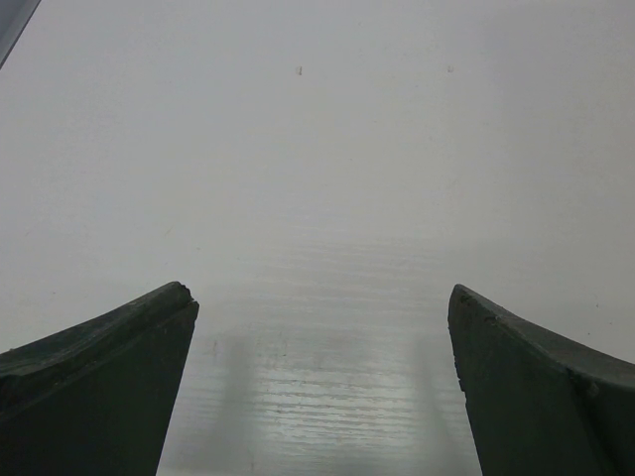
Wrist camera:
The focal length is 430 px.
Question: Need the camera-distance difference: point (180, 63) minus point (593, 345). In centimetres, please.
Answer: about 9.9 centimeters

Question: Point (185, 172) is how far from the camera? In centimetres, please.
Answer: about 23.3 centimeters

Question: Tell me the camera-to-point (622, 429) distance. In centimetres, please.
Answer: about 6.1 centimeters

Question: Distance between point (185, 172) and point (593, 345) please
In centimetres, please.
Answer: about 21.2 centimeters

